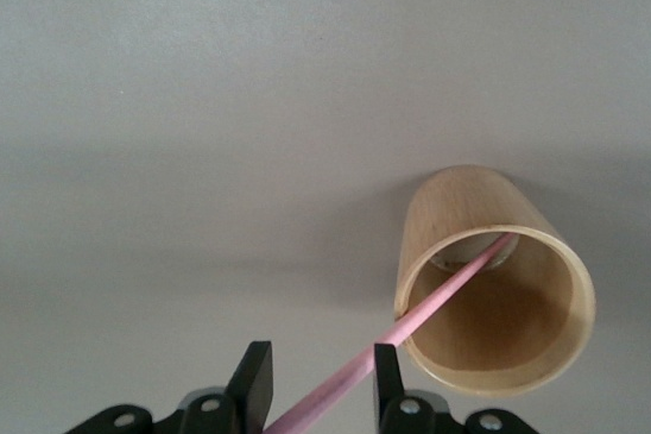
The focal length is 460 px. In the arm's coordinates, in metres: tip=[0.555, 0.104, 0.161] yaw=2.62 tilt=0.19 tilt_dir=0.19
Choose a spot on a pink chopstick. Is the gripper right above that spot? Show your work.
Pink chopstick: at (302, 415)
Going straight down, the gripper lands at: (324, 370)
Error right in the picture ≈ -0.003 m
Error up in the picture ≈ -0.004 m
Picture right, in the arm's axes = (cos(yaw), sin(yaw)) = (cos(2.62), sin(2.62)) = (-0.867, 0.498)
Picture up, in the arm's axes = (-sin(yaw), cos(yaw)) = (-0.498, -0.867)
Move = error right × picture right + error up × picture up = -0.003 × (-0.867, 0.498) + (-0.004) × (-0.498, -0.867) = (0.005, 0.002) m
Goal = tip + move = (0.555, 0.104) + (0.005, 0.002) = (0.560, 0.106) m
Distance to move = √(0.005² + 0.002²) = 0.005 m
Lined up (within 0.02 m)? 0.005 < 0.02, so yes
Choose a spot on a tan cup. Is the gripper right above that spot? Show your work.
Tan cup: at (519, 322)
Going straight down, the gripper lands at: (324, 370)
Error right in the picture ≈ 0.084 m
Error up in the picture ≈ -0.018 m (measured in the arm's xy plane; from this camera angle, the point appears above the landing spot)
Picture right, in the arm's axes = (cos(yaw), sin(yaw)) = (cos(2.62), sin(2.62)) = (-0.867, 0.498)
Picture up, in the arm's axes = (-sin(yaw), cos(yaw)) = (-0.498, -0.867)
Move = error right × picture right + error up × picture up = 0.084 × (-0.867, 0.498) + (-0.018) × (-0.498, -0.867) = (-0.064, 0.057) m
Goal = tip + move = (0.555, 0.104) + (-0.064, 0.057) = (0.491, 0.161) m
Distance to move = √((-0.064)² + 0.057²) = 0.086 m
Lined up (within 0.02 m)? 0.086 ≥ 0.02, so no
